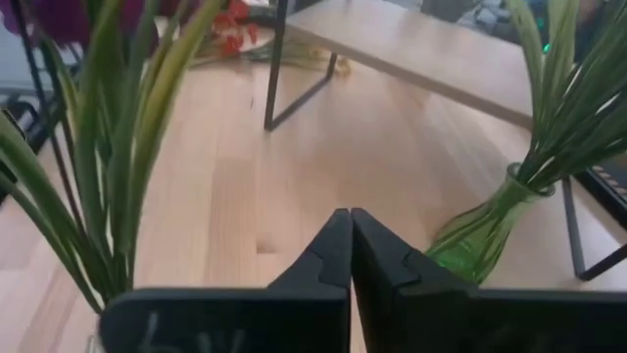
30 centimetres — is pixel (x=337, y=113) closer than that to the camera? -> No.
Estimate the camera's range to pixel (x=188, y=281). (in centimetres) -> 27.5 centimetres.
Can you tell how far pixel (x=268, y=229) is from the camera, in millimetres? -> 327 millimetres.
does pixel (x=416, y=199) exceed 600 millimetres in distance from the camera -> No.
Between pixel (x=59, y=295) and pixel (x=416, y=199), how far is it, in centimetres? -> 36.5 centimetres.
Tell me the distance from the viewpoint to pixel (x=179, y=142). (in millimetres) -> 389 millimetres.
